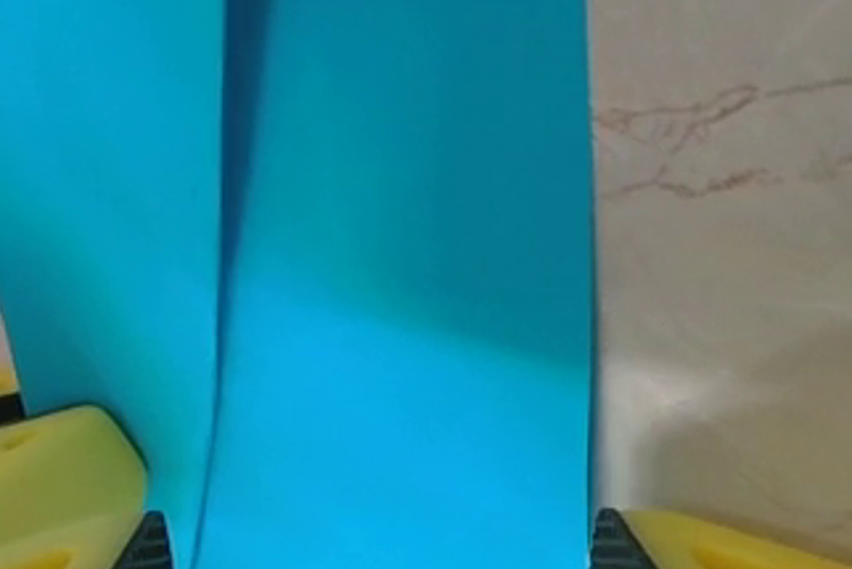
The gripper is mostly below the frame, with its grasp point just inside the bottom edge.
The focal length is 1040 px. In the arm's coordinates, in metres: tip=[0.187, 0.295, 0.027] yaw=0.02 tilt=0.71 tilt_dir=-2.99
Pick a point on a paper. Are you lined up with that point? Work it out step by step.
Paper: at (384, 419)
Where the gripper would land if lowered vertically: (486, 455)
Offset right in the picture ~ -0.013 m
Offset up in the picture ~ -0.003 m
Picture right, in the arm's axes = (cos(yaw), sin(yaw)) = (cos(0.02), sin(0.02)) = (1.000, 0.020)
Picture up, in the arm's axes = (-sin(yaw), cos(yaw)) = (-0.020, 1.000)
Move = offset right * picture right + offset up * picture up = -0.013 * (1.000, 0.020) + (-0.003) * (-0.020, 1.000) = (-0.013, -0.003) m
Goal = tip + move = (0.187, 0.295) + (-0.013, -0.003) = (0.174, 0.292) m
Distance to move = sqrt((-0.013)**2 + (-0.003)**2) = 0.013 m
Lined up (within 0.02 m)? 0.013 < 0.02, so yes
